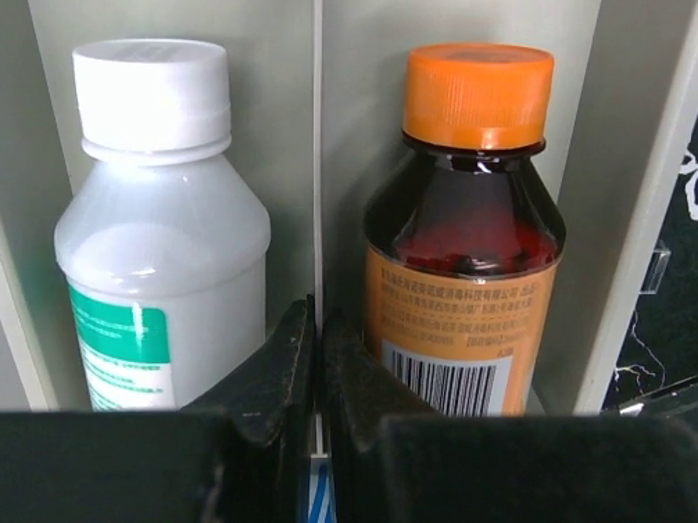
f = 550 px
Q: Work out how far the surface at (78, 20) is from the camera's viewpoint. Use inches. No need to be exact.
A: 5 inches
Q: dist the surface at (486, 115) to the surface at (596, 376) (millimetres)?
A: 93 millimetres
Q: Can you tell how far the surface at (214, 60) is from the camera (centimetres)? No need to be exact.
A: 10 centimetres
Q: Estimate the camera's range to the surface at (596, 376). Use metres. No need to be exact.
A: 0.16 metres
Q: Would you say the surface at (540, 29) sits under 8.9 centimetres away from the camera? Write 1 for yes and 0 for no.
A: 0
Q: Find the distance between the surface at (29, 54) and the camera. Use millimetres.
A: 121 millimetres
